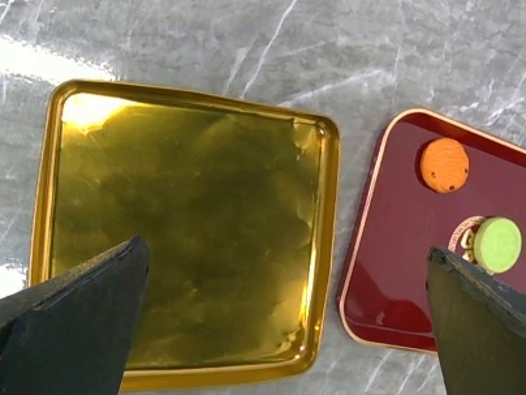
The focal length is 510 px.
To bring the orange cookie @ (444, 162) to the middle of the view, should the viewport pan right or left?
right
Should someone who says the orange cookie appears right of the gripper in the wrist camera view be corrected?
no
